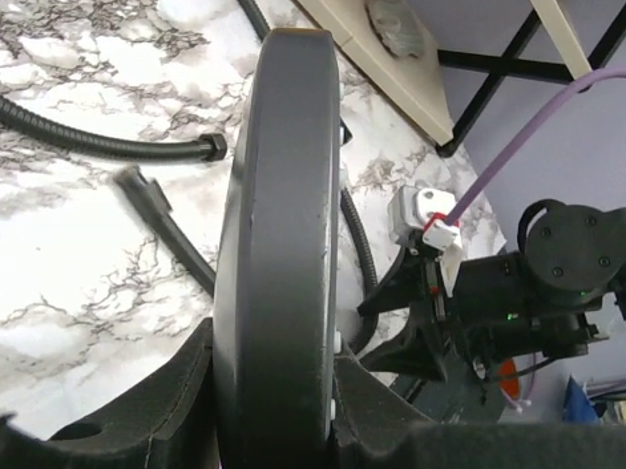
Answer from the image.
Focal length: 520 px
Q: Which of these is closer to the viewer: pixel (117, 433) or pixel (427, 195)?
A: It looks like pixel (117, 433) is nearer.
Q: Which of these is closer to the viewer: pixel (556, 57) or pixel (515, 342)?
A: It looks like pixel (515, 342) is nearer.
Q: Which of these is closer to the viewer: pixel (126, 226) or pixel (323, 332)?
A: It looks like pixel (323, 332) is nearer.
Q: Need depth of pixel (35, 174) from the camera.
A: About 32cm.
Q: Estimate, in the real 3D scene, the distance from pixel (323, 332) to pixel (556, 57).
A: Roughly 90cm in a straight line.
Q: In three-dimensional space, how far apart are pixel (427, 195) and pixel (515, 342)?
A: Around 42cm.
